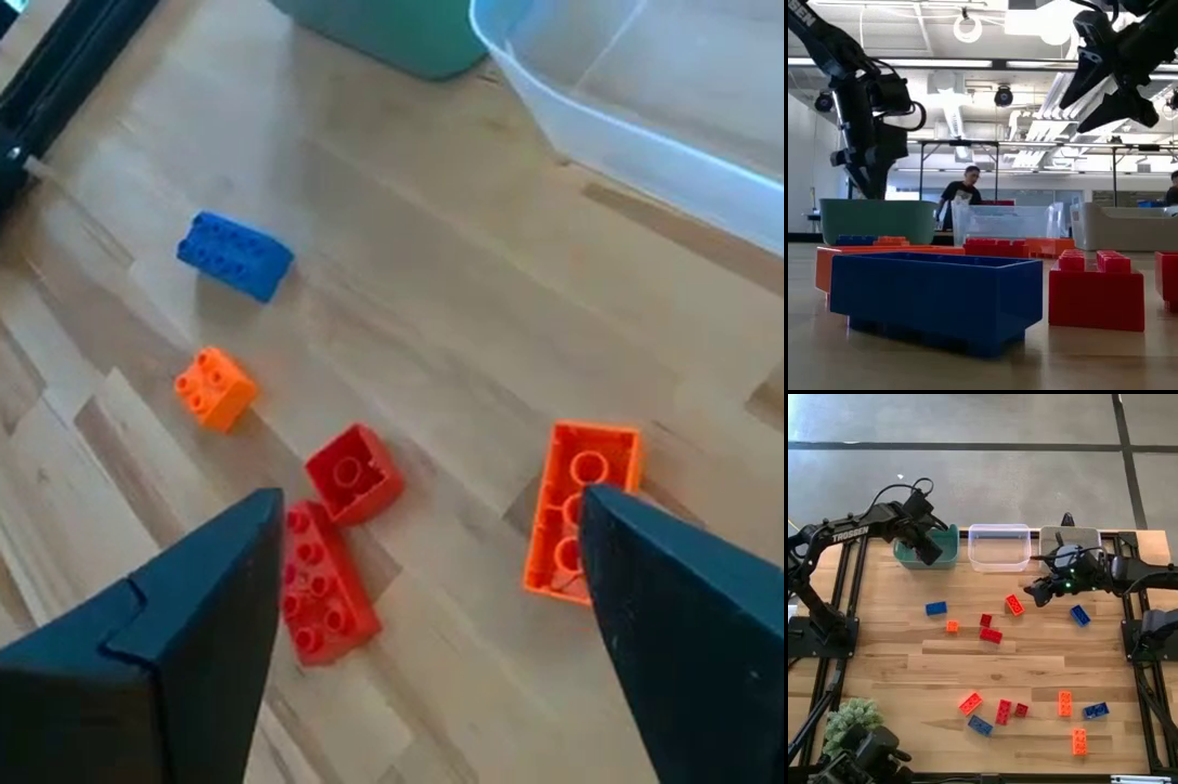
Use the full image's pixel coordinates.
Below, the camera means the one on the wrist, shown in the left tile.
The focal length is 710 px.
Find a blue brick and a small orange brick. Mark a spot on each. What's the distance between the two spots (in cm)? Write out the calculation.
Blue brick: pixel (234, 254), depth ≈ 39.0 cm
Small orange brick: pixel (214, 391), depth ≈ 36.5 cm
Offset across the image ≈ 7.6 cm
Depth offset = 39.0 − 36.5 = 2.5 cm
Straight-line distance = √(offset across the image² + depth offset²) = √(7.6² + 2.5²) = 8.0 cm
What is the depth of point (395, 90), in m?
0.40
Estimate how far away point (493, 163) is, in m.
0.35
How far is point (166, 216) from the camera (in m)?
0.46
